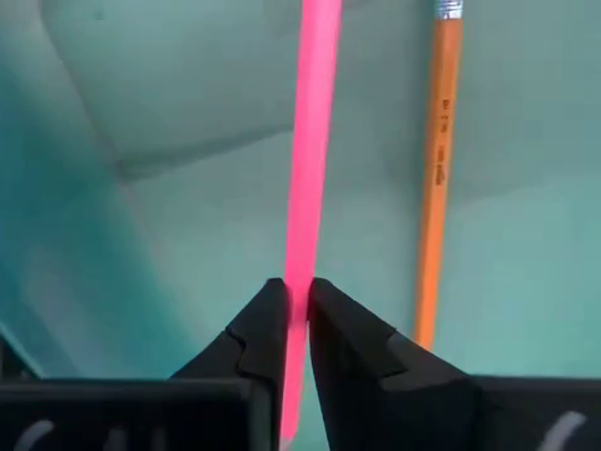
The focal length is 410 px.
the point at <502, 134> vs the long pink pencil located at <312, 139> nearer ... long pink pencil located at <312, 139>
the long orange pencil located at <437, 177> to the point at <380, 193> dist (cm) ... 1.9
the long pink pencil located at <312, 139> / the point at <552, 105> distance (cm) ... 8.9
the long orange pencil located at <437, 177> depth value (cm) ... 13.9
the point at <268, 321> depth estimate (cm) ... 7.8
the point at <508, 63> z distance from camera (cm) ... 12.5
